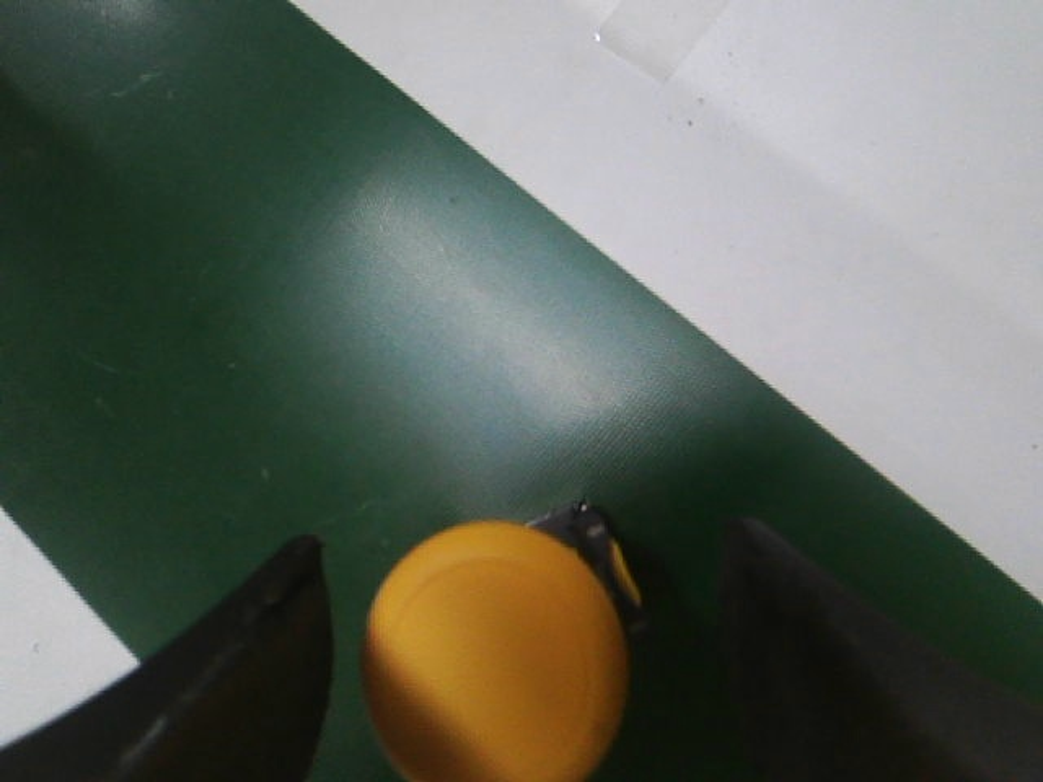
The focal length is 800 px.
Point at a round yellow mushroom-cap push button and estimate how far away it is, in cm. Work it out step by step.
Location: (494, 658)
Edges: (364, 651), (626, 651)
Size in pixels = 626 - 364 = 262 px
Actual size: about 3.5 cm
Depth = focal length * actual size / size in pixels = 800 * 3.5 / 262 = 10.7 cm
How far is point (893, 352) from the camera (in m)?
0.249
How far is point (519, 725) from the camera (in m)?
0.100
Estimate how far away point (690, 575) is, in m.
0.182
